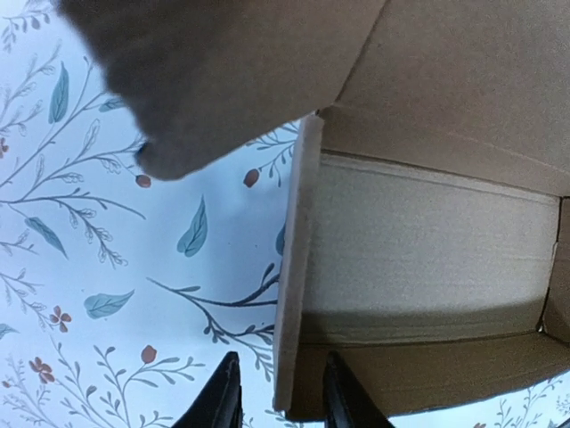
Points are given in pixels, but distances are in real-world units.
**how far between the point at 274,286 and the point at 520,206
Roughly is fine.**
Approximately 6 in.

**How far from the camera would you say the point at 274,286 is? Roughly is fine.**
It's roughly 5 in from the lens.

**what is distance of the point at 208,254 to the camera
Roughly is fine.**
The point at 208,254 sits about 5 in away.

